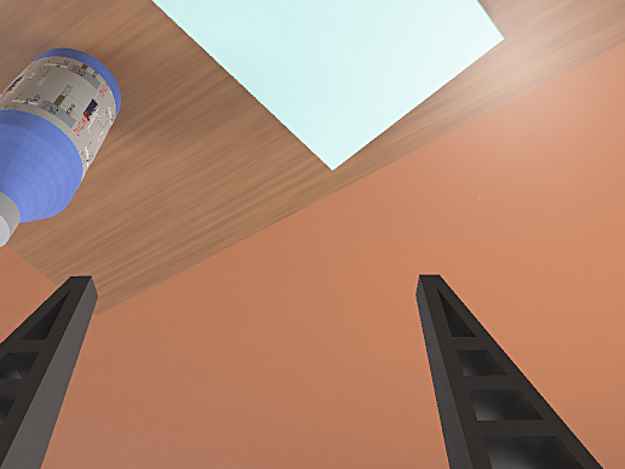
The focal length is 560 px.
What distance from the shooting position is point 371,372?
1.977 ft

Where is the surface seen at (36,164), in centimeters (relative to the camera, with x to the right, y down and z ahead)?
(-14.4, -3.7, 29.1)

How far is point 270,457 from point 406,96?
50.8 cm

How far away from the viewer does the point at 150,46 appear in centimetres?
37.2

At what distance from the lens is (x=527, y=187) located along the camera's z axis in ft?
1.50

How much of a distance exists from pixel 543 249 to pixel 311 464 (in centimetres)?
40.9

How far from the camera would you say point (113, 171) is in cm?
43.3

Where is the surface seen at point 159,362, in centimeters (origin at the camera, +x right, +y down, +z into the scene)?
(-15.9, 13.3, 58.3)

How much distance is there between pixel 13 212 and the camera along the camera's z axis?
0.28 meters

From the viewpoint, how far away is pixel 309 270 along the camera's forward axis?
19.98 inches

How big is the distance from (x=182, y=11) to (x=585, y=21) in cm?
26.3

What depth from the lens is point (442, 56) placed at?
35.8 cm

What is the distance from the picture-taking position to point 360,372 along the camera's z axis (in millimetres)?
602

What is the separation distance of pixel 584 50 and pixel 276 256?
28.6 centimetres
